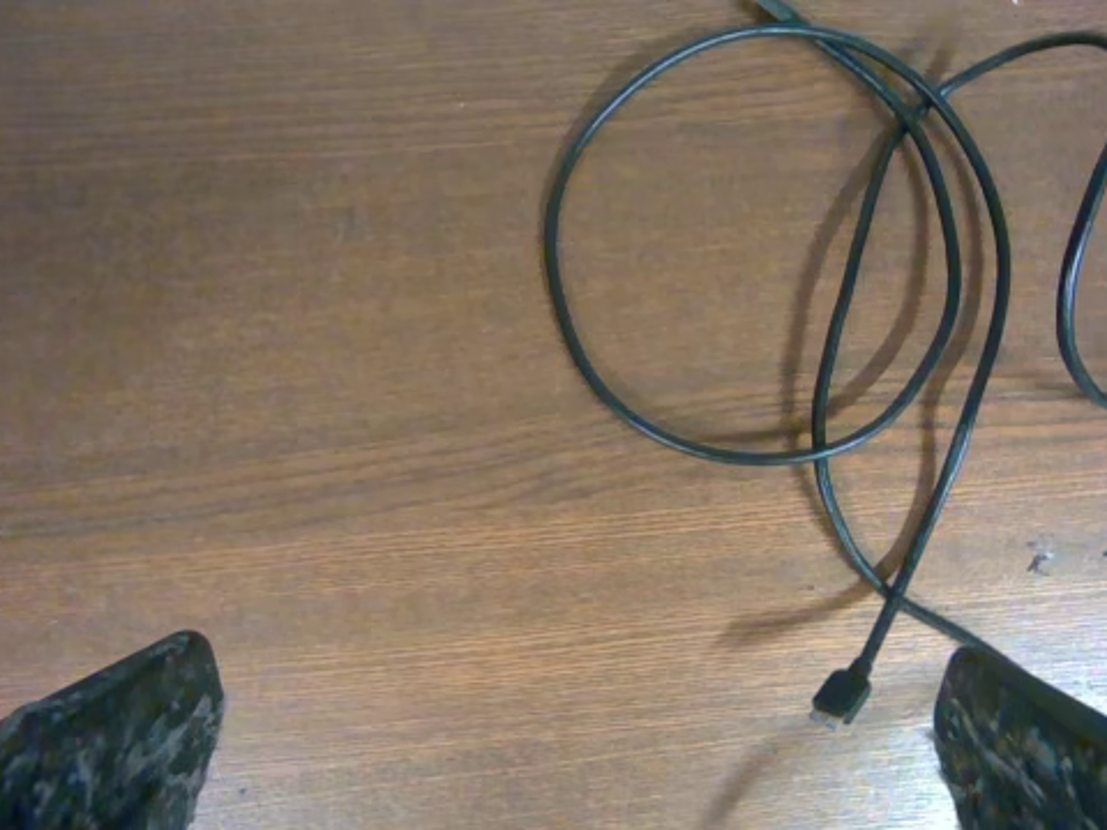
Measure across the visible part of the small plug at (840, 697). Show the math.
Actual size ≈ 3.0 cm
Edges: (821, 726), (861, 666)
Size in pixels = √((861 − 821)² + (726 − 666)²) = 72 px
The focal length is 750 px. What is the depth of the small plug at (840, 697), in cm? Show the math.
Depth = focal length × actual size ÷ size in pixels = 750 × 3.0 ÷ 72 = 31.2 cm
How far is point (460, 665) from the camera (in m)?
0.319
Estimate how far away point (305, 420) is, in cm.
33.4
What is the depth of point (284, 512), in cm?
32.8
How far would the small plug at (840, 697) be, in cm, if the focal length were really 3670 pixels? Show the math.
Depth = focal length × actual size ÷ size in pixels = 3670 × 3.0 ÷ 72 = 152.9 cm
